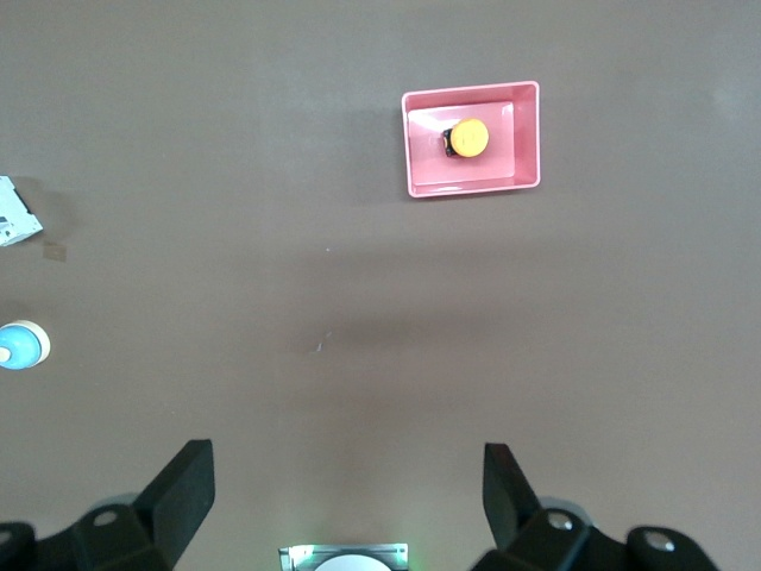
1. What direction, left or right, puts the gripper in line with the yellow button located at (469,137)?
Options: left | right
right
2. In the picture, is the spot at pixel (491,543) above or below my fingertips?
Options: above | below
below
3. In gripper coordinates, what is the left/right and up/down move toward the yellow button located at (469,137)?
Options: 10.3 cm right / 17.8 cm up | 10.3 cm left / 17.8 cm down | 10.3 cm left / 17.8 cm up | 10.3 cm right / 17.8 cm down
10.3 cm right / 17.8 cm up
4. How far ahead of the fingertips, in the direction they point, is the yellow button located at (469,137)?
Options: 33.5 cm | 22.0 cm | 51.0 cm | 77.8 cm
33.5 cm
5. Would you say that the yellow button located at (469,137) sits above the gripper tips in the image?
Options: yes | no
yes
